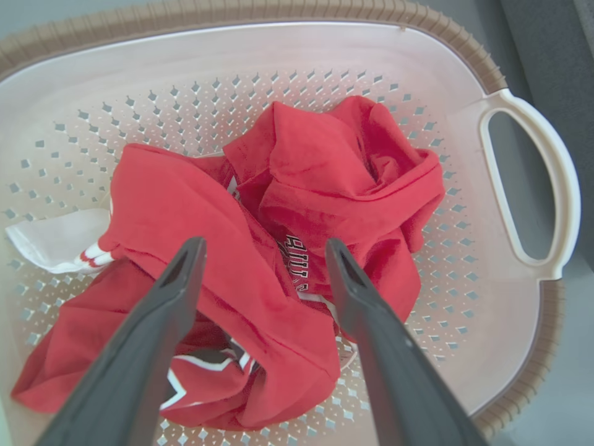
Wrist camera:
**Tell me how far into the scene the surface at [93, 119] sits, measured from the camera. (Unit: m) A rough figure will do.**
about 0.17 meters

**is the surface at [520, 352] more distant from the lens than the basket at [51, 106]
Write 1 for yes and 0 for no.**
1

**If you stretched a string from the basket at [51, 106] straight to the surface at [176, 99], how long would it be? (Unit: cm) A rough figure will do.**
about 7 centimeters

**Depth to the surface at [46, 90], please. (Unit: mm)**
about 132 millimeters

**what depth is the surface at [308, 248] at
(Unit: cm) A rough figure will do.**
about 20 centimeters

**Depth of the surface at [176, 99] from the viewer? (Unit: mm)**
about 189 millimeters

